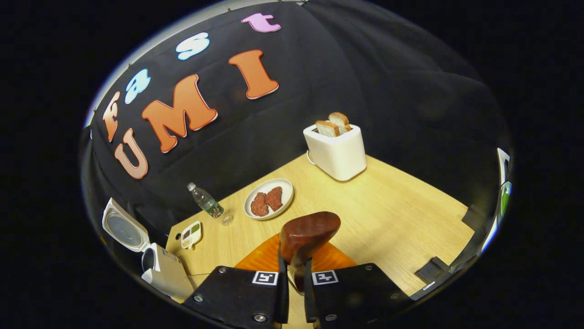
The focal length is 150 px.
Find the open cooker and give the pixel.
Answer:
(159, 269)

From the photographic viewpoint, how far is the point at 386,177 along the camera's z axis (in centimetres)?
37.9

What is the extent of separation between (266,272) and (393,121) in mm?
822

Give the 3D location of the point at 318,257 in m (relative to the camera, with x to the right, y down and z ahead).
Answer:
(0.019, 0.074, 0.087)

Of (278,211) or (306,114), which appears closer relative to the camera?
(278,211)

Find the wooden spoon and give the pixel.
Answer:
[308, 233]

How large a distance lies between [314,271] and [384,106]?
807 millimetres

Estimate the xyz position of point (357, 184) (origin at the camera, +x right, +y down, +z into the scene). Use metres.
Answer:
(0.199, 0.060, 0.415)

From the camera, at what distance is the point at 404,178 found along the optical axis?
13.19 inches

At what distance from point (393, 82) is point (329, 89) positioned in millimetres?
357

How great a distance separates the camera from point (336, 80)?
25.81 inches

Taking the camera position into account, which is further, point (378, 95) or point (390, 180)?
point (378, 95)

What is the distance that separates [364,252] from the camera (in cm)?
23.3

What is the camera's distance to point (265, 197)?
0.539m

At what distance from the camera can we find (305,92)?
25.83 inches

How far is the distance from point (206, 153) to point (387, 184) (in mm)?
767

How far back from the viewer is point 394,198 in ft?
1.011

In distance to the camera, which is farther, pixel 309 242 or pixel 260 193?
pixel 260 193

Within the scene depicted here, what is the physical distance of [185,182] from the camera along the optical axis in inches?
25.82
